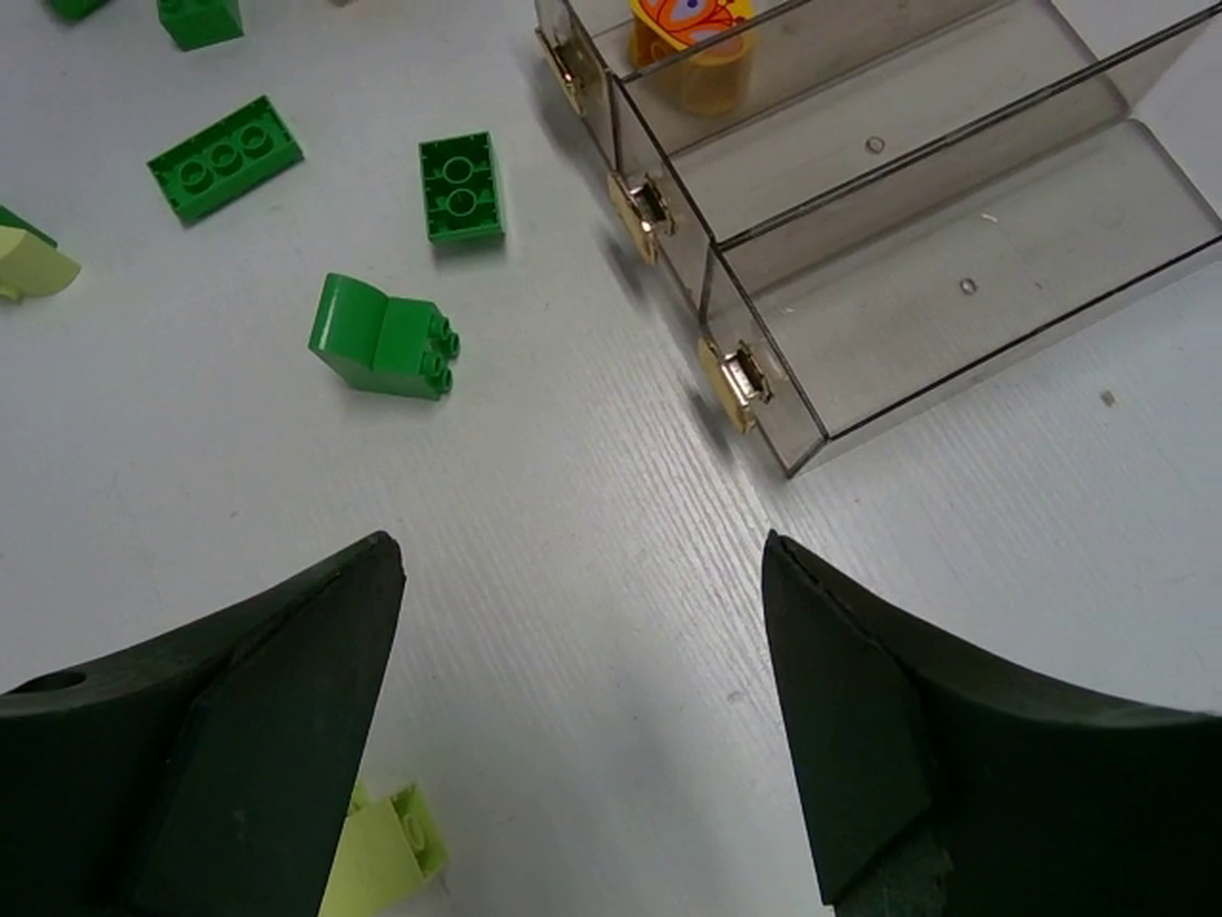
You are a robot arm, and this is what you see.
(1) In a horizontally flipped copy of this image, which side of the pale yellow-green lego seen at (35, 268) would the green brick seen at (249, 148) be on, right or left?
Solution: Left.
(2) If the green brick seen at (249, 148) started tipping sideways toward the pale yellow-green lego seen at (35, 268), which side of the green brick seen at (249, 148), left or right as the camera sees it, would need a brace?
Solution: Left.
